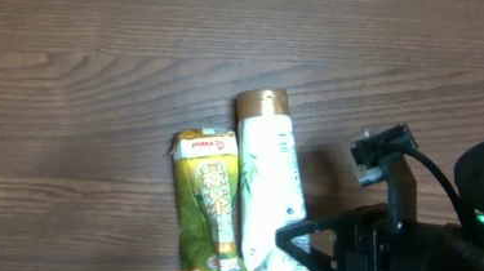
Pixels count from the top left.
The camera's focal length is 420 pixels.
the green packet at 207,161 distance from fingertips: 275 millimeters
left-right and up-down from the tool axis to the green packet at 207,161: right 10 millimeters and down 133 millimeters
